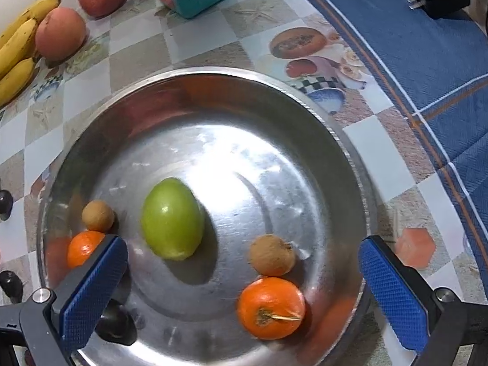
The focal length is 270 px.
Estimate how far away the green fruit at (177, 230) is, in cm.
16.3
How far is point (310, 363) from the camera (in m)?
0.111
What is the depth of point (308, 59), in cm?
21.9
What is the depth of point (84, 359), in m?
0.121
